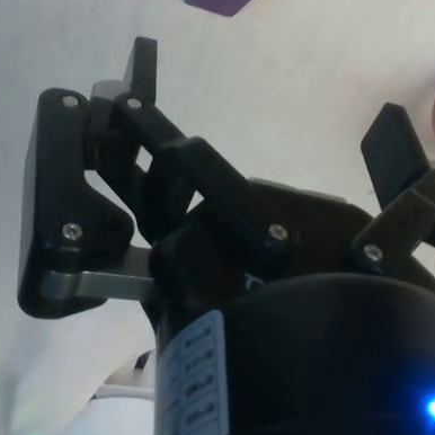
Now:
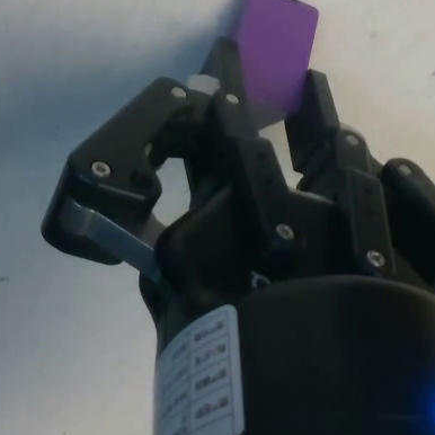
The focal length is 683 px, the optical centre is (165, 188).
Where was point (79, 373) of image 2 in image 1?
hidden
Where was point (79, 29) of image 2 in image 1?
out of view
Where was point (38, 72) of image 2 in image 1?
out of view
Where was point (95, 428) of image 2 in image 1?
hidden
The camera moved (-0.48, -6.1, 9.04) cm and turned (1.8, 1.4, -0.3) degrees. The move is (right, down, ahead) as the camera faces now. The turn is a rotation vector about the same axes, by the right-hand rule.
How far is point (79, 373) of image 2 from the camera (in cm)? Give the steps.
Match in image 1: hidden, so can't triangulate
Estimated depth ≈ 37.9 cm
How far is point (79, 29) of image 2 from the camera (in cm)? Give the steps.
Match in image 1: out of view, so can't triangulate
Estimated depth ≈ 25.7 cm
